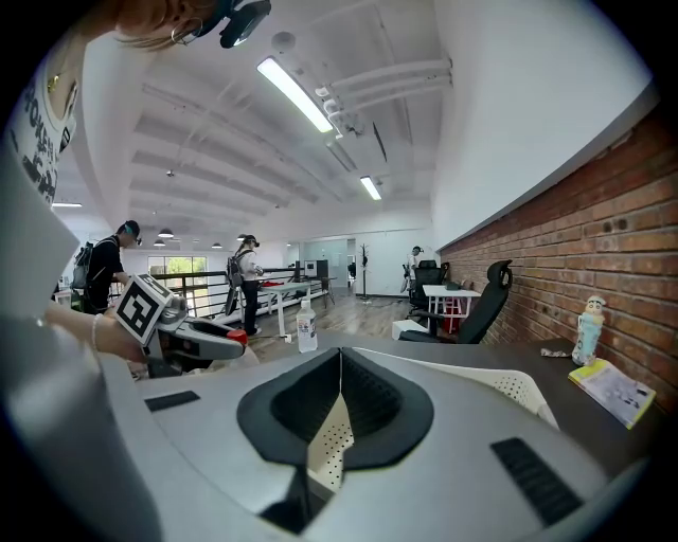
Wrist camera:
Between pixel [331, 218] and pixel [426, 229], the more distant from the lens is pixel [331, 218].
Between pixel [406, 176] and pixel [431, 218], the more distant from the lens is pixel [431, 218].
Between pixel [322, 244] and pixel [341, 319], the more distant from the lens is pixel [322, 244].
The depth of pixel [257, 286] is 240 cm.
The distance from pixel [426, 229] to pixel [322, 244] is 338 cm.
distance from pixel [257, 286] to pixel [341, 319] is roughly 174 cm
